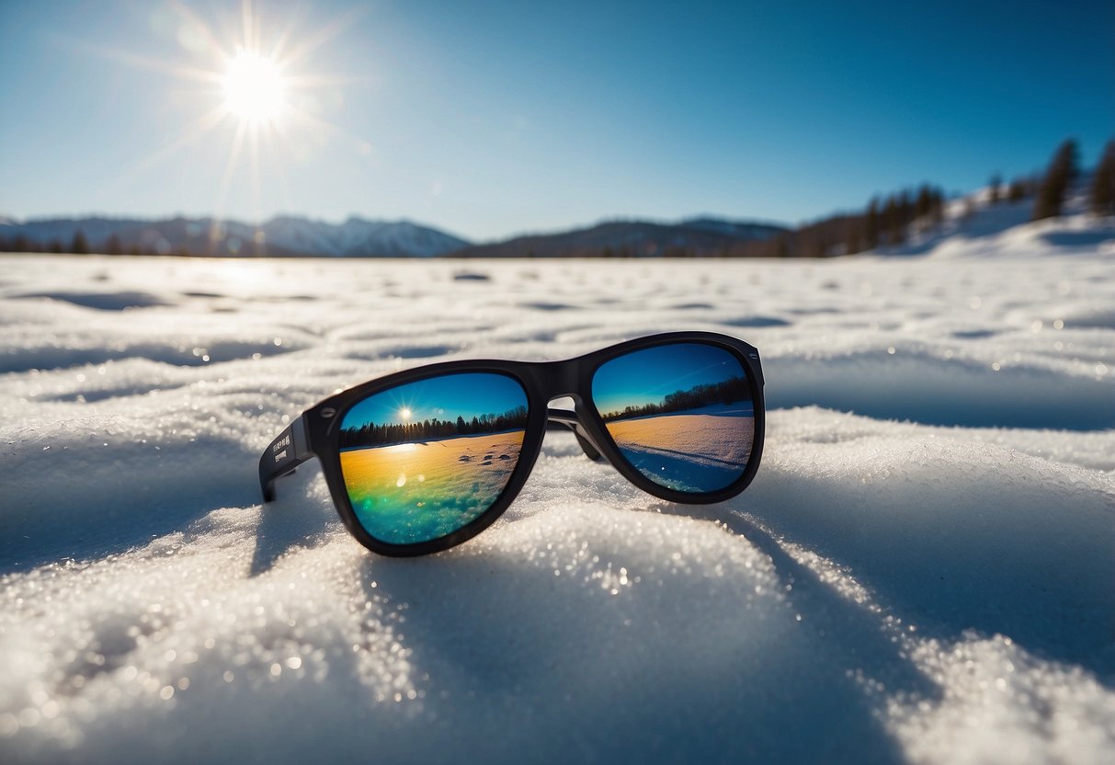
Prompt: Could you tell me how long the black sunglasses frame at (540, 393) is in the real world in millimetres? Roughly is fine.
Response: 156

Prompt: Compute the norm of the vector from the sunglasses at (501, 420) to the black sunglasses frame at (540, 393). (Unit: millimetres) Roughly is fine.
Response: 16

Prompt: What is the true length of the sunglasses at (501, 420), not its size in pixels in millimetres? Roughly is fine.
Response: 156

Prompt: camera to the black sunglasses frame at (540, 393) distance pls
(Unit: millimetres) Roughly is fine.
Response: 197

Prompt: Does the mirrored lens at (432, 453) stretch wider than 30 mm?
Response: Yep.

